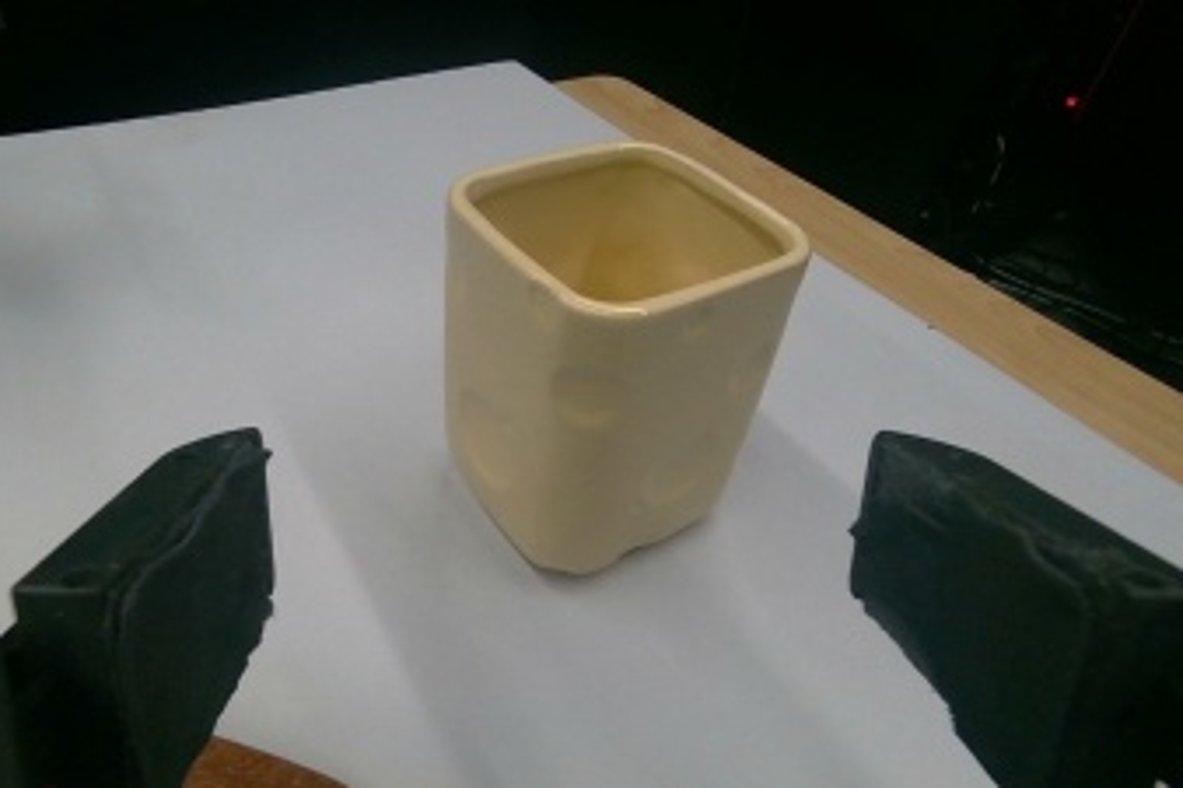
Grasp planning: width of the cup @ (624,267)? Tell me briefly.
9.6 cm
